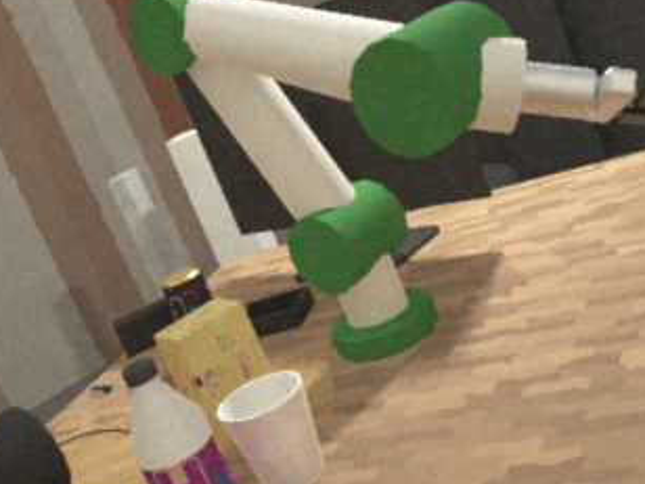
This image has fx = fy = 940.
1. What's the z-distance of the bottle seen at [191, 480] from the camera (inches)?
32.2 inches
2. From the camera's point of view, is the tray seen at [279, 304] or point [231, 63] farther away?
the tray seen at [279, 304]
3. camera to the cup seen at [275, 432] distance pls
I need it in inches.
35.9 inches
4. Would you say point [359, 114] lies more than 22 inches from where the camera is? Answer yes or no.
yes
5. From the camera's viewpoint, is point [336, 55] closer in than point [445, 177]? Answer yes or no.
yes
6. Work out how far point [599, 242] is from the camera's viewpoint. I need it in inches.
49.0 inches
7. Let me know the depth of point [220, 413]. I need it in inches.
37.3 inches
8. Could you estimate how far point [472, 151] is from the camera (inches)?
53.0 inches
